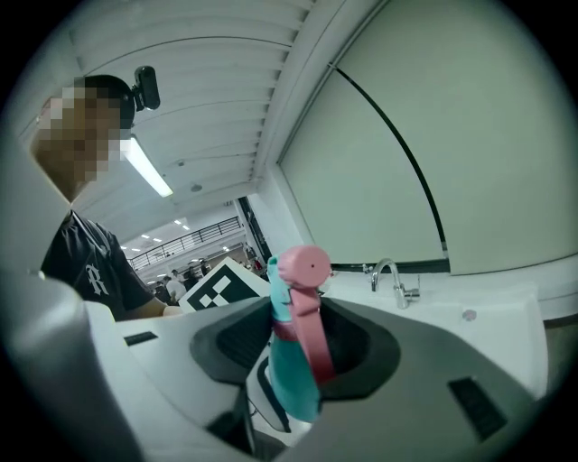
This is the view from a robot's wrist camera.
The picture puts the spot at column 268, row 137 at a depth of 177 cm.
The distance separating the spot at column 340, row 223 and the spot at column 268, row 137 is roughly 162 cm.
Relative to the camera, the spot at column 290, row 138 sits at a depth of 177 cm.
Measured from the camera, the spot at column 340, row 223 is 166 cm away.
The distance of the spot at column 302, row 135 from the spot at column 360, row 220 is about 132 cm.
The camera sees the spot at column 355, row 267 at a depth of 179 cm.
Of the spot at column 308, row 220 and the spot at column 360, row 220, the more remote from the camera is the spot at column 308, row 220.
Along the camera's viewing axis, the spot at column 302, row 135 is 159 cm out.
